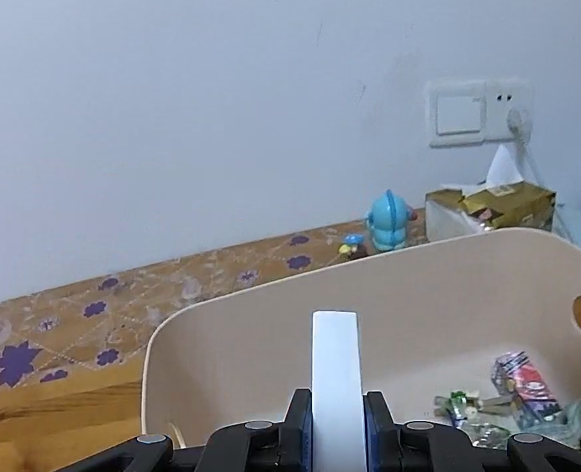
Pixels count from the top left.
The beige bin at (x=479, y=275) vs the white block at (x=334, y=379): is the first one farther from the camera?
Yes.
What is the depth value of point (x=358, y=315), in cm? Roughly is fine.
34 centimetres.
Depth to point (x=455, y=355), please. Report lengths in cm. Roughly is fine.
38 centimetres.
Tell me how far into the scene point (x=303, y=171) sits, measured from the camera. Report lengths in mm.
633 millimetres.
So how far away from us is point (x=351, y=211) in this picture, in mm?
670 millimetres.
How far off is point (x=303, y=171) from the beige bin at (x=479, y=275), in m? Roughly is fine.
0.32 metres.
